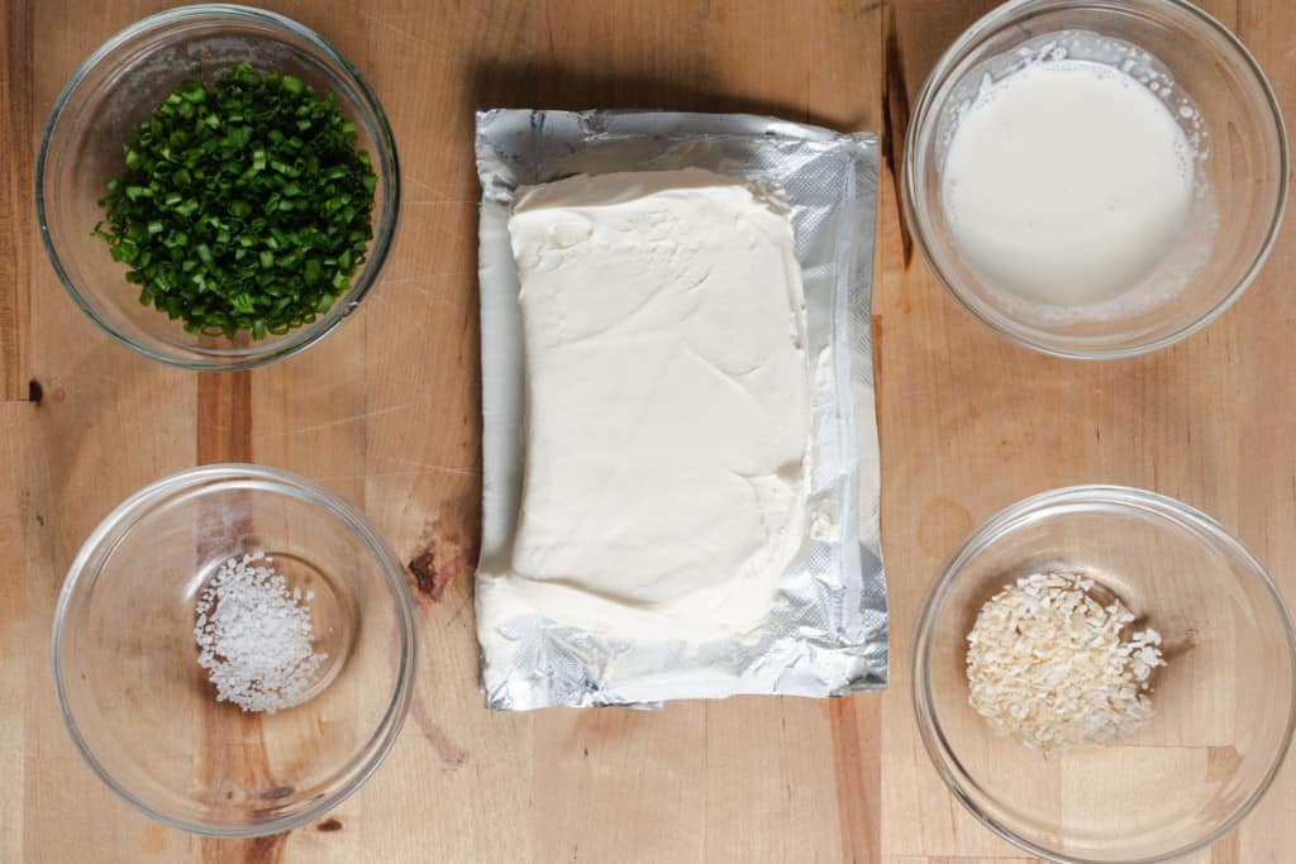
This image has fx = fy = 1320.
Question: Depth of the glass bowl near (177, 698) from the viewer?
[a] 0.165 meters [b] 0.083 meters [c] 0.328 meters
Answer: [c]

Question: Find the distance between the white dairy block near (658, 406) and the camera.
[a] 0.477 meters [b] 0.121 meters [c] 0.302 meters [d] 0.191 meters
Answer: [c]

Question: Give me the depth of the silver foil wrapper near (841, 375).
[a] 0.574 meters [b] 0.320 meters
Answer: [b]

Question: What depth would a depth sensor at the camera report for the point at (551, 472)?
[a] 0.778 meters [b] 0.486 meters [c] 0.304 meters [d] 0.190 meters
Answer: [c]

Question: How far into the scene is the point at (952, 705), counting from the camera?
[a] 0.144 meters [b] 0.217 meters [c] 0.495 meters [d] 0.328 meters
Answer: [d]

